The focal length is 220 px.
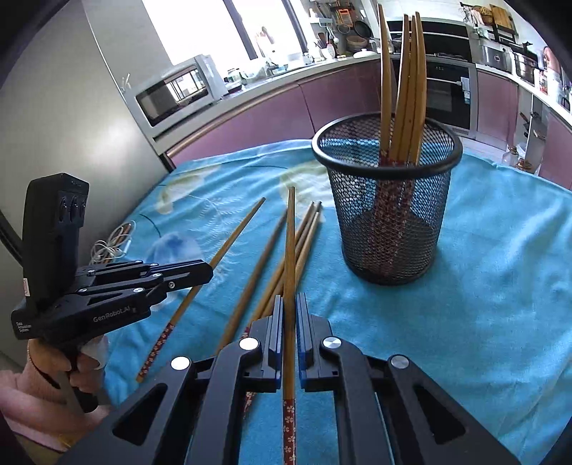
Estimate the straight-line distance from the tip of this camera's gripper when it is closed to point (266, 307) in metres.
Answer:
0.043

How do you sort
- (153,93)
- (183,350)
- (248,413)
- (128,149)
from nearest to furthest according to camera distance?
(248,413) → (183,350) → (128,149) → (153,93)

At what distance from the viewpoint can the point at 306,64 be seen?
1.431 m

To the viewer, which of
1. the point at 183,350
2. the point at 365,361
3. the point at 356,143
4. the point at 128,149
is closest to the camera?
the point at 365,361

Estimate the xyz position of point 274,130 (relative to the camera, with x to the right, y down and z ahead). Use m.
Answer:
(-0.055, -0.520, 0.875)

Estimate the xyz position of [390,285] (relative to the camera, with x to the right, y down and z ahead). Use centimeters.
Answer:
(7.7, 2.8, 14.9)

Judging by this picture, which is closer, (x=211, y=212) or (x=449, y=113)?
(x=211, y=212)

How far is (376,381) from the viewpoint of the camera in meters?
0.063

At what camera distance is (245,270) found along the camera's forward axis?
20.5cm

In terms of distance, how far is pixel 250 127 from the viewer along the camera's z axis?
2.559ft

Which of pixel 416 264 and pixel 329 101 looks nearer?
pixel 416 264

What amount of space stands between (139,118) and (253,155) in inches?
26.25

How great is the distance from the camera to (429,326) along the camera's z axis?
0.118 metres

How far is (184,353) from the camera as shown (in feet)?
0.537

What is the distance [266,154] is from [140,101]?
71.2cm

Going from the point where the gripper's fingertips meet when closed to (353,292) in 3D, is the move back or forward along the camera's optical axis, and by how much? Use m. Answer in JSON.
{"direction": "forward", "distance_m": 0.028}

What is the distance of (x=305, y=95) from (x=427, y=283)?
1.125 metres

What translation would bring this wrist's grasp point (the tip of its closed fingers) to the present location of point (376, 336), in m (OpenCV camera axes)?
(0.058, 0.022, 0.000)

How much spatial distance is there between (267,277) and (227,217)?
11.9cm

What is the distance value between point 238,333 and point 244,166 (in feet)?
0.923

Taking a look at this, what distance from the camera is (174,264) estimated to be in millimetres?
167

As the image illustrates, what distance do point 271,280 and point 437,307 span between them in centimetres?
13.4

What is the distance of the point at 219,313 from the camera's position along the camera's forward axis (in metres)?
0.182

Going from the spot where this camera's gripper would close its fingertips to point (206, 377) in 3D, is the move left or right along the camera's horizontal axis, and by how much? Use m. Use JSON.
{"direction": "left", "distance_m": 0.030}

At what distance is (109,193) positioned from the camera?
16.27 inches

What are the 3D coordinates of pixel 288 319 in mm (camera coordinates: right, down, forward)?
(1, 38, 114)
